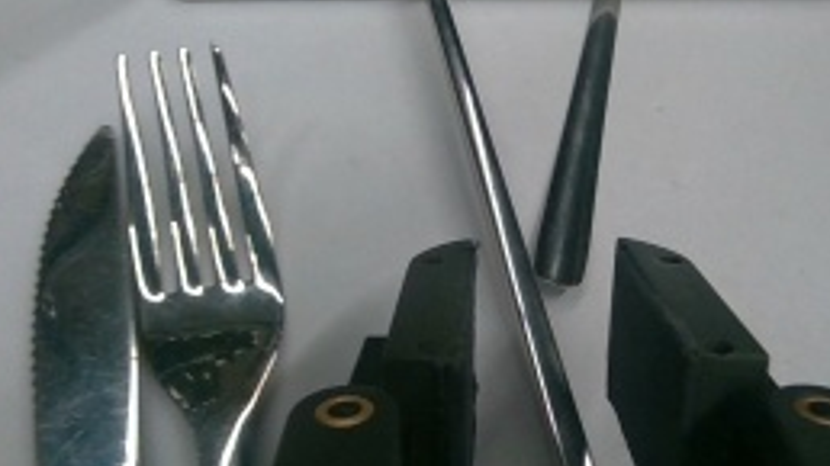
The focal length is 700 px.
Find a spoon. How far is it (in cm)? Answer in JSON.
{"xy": [583, 159], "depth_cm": 15.1}
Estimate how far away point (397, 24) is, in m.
0.17
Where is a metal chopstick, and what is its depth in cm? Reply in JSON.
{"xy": [493, 191], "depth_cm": 14.3}
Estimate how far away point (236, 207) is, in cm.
13.4
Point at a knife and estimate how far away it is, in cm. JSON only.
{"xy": [85, 335], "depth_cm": 11.3}
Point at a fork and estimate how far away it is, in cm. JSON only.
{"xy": [204, 287], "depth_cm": 12.2}
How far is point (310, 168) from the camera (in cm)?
14.2
